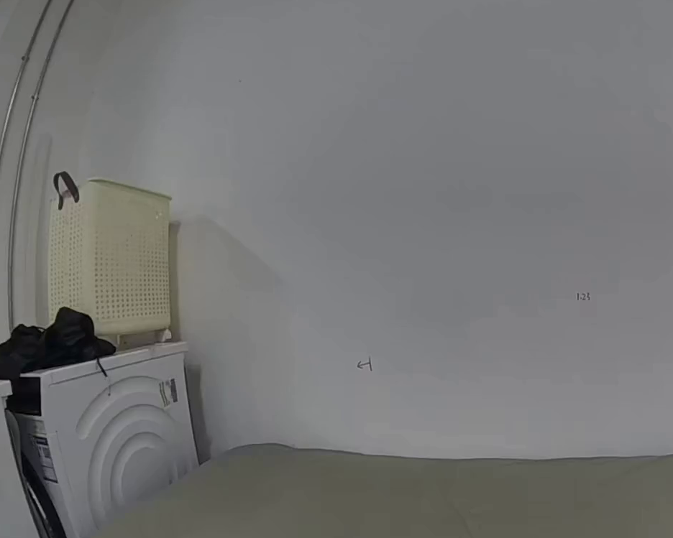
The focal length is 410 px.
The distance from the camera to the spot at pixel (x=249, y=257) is 135.8 centimeters.
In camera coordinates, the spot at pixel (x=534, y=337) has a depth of 101.9 centimeters.
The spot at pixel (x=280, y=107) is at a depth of 136.7 centimeters.
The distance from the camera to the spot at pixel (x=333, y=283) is 124.3 centimeters.
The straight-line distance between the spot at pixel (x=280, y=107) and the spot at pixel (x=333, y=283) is 64.3 centimeters.
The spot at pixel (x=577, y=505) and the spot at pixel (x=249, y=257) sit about 118.2 centimeters from each other.
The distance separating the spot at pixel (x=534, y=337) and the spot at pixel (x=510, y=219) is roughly 34.4 centimeters.
